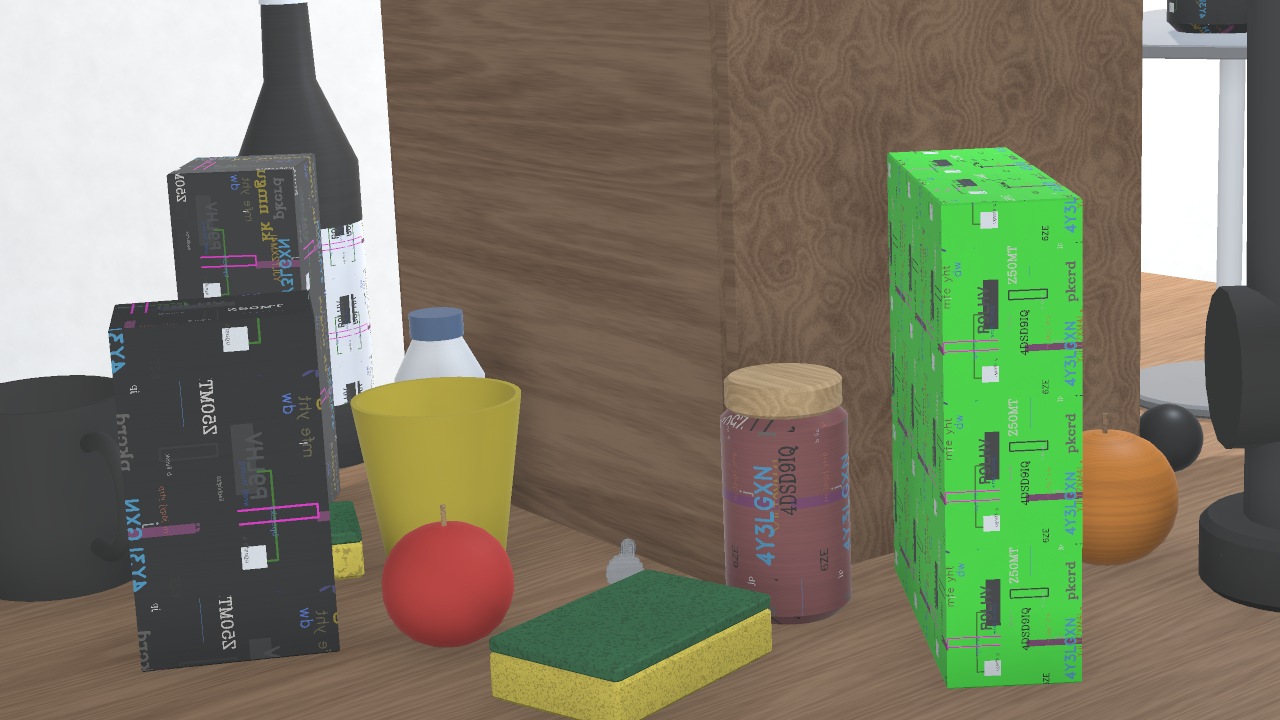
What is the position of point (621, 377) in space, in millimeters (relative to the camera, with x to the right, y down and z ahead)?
(-10, 9, 1150)

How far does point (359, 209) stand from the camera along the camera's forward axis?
1353mm

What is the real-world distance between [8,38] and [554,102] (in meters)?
3.020

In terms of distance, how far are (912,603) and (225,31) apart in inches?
119.94

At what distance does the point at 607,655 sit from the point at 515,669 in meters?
0.046

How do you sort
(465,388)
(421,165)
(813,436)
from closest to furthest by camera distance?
(813,436) < (465,388) < (421,165)

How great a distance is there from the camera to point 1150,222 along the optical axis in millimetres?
3792

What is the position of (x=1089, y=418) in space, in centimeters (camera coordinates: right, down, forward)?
(25.0, 3.2, 122.1)

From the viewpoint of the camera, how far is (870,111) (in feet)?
3.588

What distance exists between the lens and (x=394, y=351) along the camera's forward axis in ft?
13.105

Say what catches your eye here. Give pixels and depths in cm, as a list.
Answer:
- mug (61, 490): 112.2 cm
- box (987, 412): 93.2 cm

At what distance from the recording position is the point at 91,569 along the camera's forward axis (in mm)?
1137

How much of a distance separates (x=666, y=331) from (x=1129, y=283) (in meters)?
0.284

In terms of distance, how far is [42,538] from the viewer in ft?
3.691

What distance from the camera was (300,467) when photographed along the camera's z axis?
3.337ft

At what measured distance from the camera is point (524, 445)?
124.4 centimetres

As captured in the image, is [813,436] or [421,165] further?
[421,165]

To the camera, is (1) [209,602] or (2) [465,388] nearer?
(1) [209,602]
